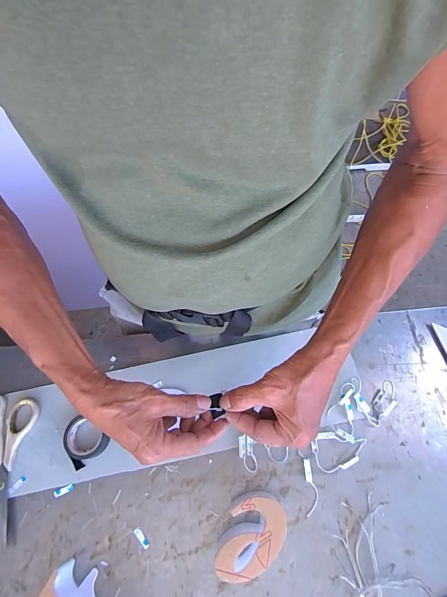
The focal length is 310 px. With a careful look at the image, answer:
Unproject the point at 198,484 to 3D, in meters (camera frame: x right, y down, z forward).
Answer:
(-0.032, 0.244, 0.410)

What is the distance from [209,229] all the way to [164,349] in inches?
11.77

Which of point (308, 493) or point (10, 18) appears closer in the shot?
point (10, 18)

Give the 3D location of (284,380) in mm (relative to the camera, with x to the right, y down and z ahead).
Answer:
(59, 80, 304)

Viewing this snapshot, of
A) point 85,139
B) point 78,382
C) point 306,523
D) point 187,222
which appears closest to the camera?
point 85,139

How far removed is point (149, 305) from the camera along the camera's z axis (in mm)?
325

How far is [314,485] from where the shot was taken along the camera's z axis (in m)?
0.40

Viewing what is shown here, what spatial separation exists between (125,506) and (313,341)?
0.33 metres

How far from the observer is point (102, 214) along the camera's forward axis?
0.902 ft

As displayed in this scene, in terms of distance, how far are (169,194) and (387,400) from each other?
399 mm

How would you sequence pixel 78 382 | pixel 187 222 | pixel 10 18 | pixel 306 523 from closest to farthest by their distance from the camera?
pixel 10 18 < pixel 187 222 < pixel 78 382 < pixel 306 523

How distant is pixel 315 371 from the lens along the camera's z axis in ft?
0.98

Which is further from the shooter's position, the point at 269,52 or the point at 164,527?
the point at 164,527

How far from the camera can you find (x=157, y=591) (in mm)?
366

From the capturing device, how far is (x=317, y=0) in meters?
0.14

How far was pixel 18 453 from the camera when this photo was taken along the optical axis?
429 millimetres

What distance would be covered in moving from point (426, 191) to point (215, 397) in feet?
0.98

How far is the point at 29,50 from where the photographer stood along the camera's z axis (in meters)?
0.16

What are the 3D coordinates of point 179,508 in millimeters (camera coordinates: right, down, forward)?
(-56, 269, 399)

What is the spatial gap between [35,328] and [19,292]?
0.04m

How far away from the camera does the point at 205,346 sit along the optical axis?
519 mm

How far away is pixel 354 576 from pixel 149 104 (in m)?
0.51

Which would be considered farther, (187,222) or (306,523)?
(306,523)
